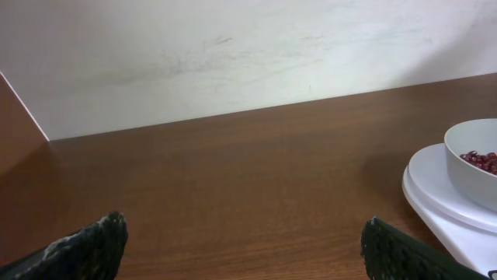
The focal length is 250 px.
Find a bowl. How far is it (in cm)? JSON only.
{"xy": [471, 135], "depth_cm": 28.6}
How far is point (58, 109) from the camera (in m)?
0.629
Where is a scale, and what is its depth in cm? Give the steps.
Position in the image: (461, 222)
Edges: (434, 233), (474, 202)
Apparent size = √((474 − 434)² + (233 − 202)²) = 51 px
True size ≈ 4.7 cm
Distance = focal length × true size / apparent size = 250 × 4.7 / 51 = 23.0 cm
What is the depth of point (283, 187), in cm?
36.3
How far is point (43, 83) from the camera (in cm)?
59.7
